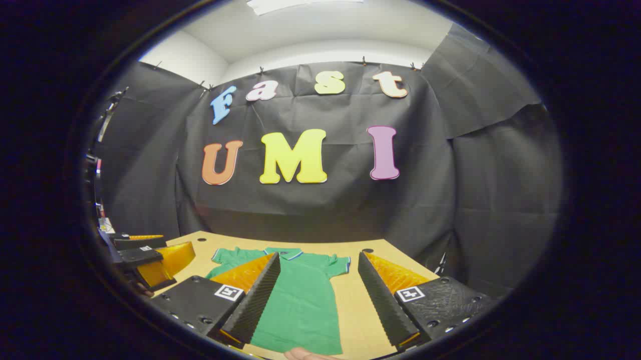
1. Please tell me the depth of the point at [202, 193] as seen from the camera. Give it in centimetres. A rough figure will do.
79
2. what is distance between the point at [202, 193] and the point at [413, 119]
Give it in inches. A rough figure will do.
54
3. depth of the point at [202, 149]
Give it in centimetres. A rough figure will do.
83
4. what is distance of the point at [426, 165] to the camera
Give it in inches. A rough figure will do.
29
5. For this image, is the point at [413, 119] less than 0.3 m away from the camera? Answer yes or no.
No.
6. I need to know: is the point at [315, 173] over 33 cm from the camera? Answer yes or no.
Yes.
